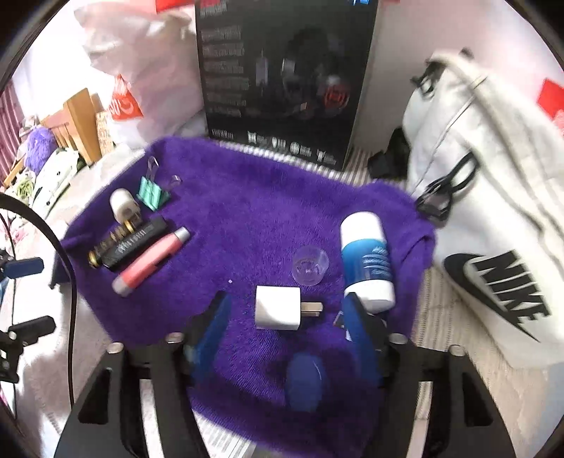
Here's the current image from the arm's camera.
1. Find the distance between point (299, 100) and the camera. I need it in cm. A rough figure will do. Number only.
20
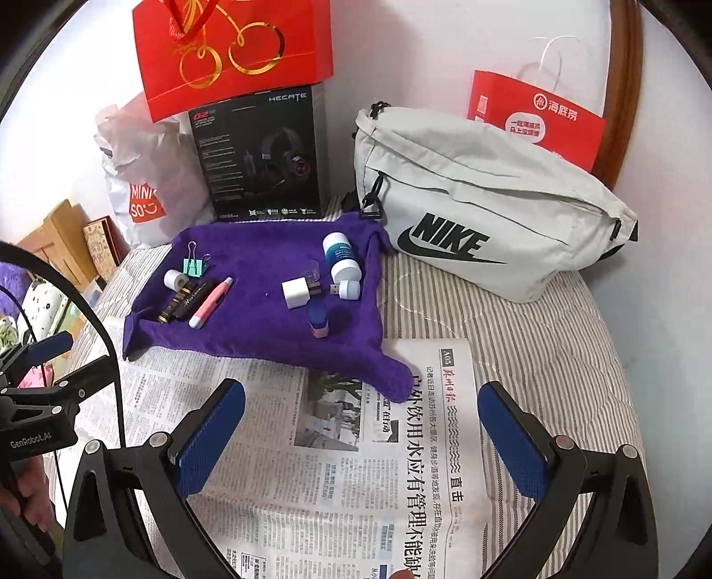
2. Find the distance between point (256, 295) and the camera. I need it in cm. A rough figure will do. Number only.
34
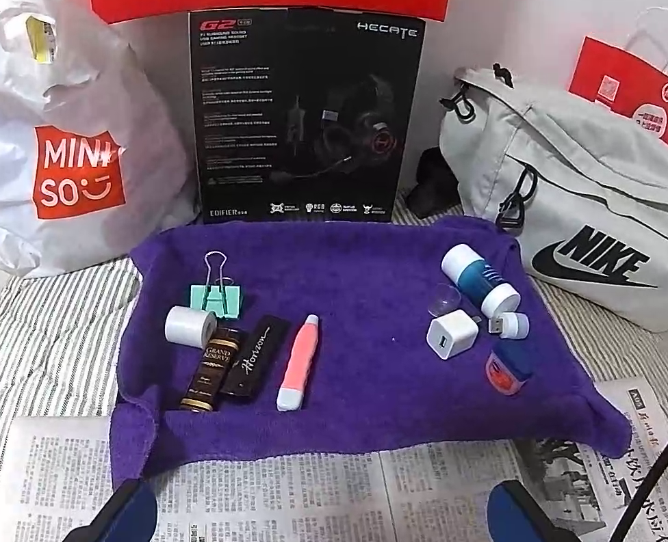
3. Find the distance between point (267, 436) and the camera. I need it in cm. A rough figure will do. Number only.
23
